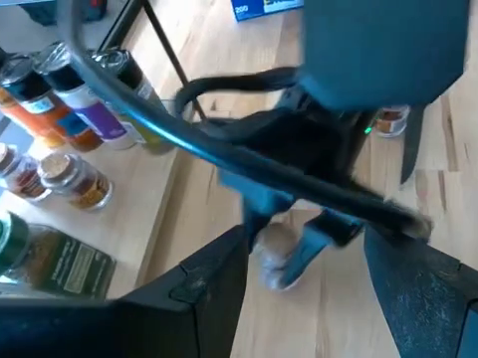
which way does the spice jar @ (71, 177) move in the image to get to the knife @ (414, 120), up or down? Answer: Up.
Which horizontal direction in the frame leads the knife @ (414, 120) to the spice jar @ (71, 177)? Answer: Left.
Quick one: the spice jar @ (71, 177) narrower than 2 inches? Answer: Yes.
